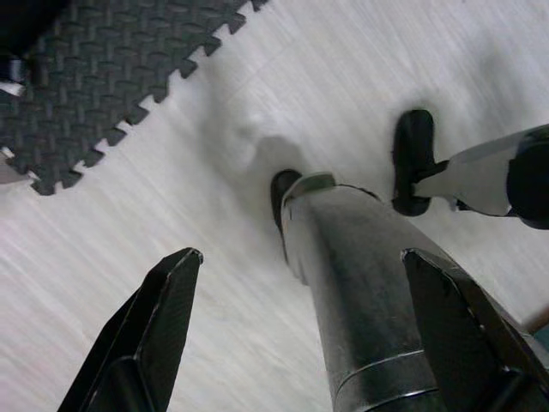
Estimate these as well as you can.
Input: Point x=50, y=166 is how far from the camera?
1: 2228 mm
2: 1099 mm
3: 542 mm
Output: 3
Input: I'm trying to tell which is farther from the camera, point x=39, y=396 or point x=62, y=112.
1: point x=39, y=396
2: point x=62, y=112
Output: 1
Input: quick check: point x=416, y=266 or point x=479, y=58 closer to cam?
1: point x=479, y=58
2: point x=416, y=266
Output: 2
Input: what is distance of point x=128, y=332 to the camera
1: 252 mm
2: 71 mm
3: 108 mm
4: 165 mm
Output: 2
Input: What's the range from the camera to point x=535, y=26?
1: 1049 mm
2: 598 mm
3: 3221 mm
4: 1838 mm
Output: 2
